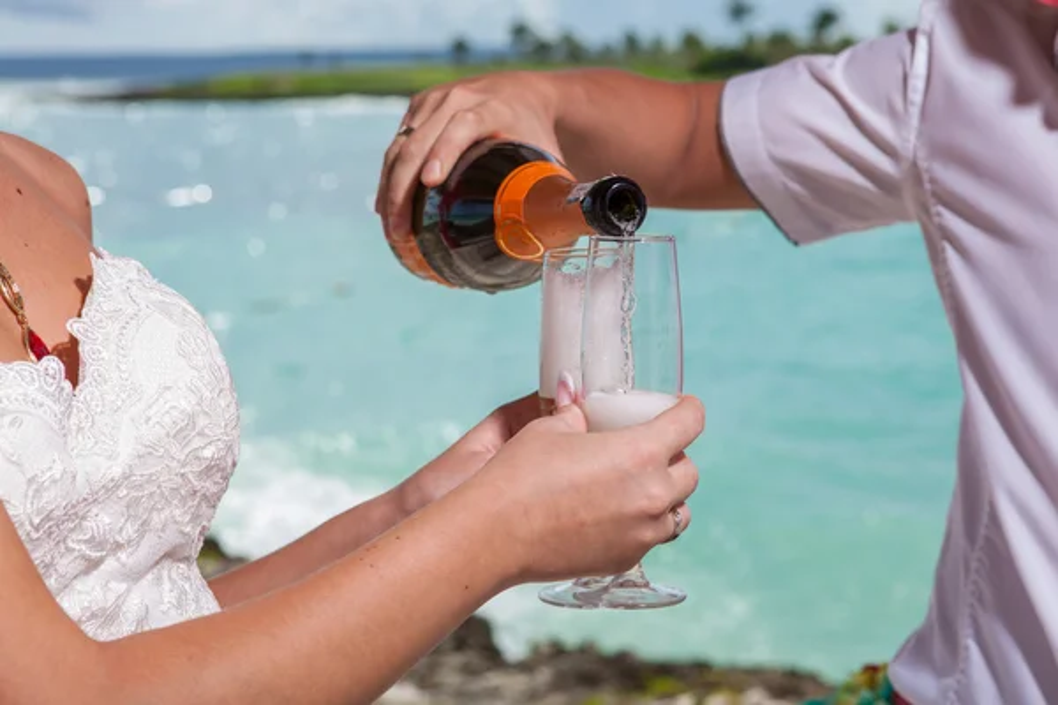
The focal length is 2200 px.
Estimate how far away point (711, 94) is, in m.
1.396
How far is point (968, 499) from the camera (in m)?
1.214
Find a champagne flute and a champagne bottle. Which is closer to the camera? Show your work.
Champagne flute: pixel (628, 374), depth ~ 112.0 cm
Champagne bottle: pixel (510, 217), depth ~ 124.9 cm
Depths: 112.0 < 124.9
Closer to the camera: champagne flute
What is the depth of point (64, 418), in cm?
106.4
